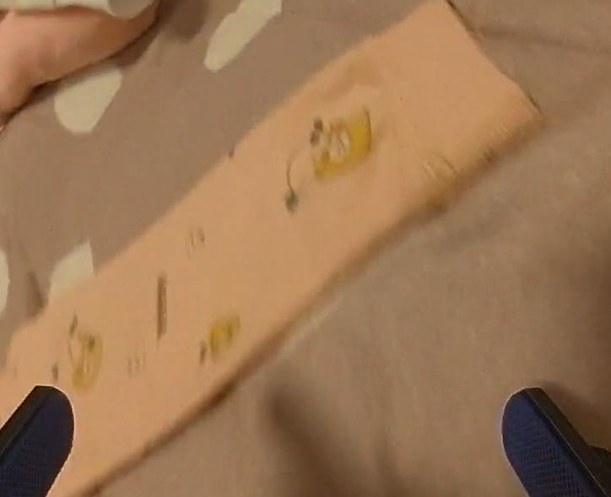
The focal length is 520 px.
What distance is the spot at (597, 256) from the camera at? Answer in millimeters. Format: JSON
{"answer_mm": 121}
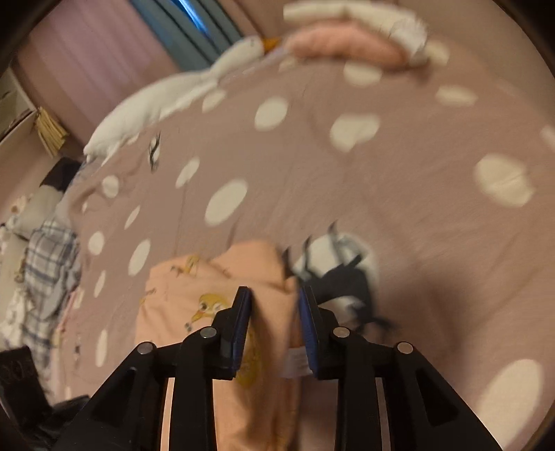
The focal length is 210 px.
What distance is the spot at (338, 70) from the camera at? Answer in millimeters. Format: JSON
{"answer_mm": 286}
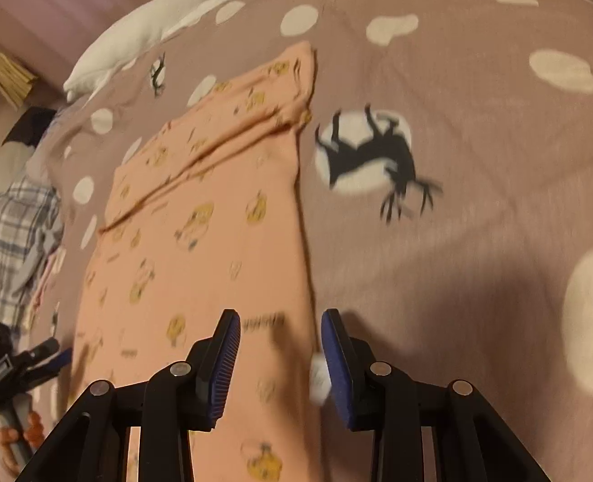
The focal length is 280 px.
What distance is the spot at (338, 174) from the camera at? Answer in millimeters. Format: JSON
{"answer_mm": 176}
